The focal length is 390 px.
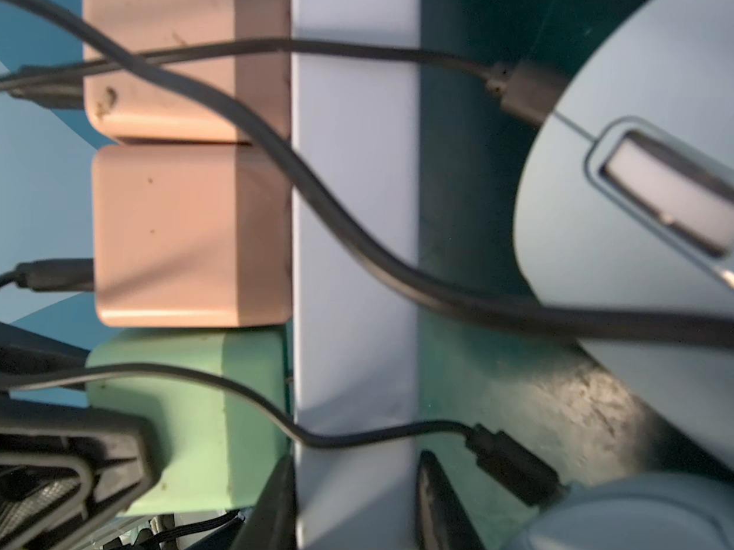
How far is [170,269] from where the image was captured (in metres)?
0.084

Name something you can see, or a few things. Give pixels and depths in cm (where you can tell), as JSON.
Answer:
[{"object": "pale blue wireless mouse", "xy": [701, 549]}, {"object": "white plastic power strip", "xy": [358, 339], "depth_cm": 8.4}, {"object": "thin black cable", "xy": [510, 464]}, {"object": "mint-green plastic charger block", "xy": [206, 414], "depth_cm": 9.0}]

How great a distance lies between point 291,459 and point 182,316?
0.038m

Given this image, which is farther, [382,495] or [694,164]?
[382,495]

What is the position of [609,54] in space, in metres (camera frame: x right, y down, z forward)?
(0.040, -0.034, 0.066)

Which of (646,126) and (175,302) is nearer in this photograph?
(646,126)

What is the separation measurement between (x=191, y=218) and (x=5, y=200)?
1.414ft

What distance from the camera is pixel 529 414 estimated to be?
12.7 centimetres

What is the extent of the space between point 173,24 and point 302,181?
0.138ft

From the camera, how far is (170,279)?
84 millimetres

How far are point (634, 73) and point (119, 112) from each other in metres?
0.095

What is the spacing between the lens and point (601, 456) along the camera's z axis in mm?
114

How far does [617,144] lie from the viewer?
67mm

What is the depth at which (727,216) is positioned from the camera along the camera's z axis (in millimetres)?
59

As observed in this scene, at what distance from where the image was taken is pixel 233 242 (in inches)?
3.35

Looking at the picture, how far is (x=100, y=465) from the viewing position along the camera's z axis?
0.085 metres

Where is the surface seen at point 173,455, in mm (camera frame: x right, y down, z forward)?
(-44, 38, 89)
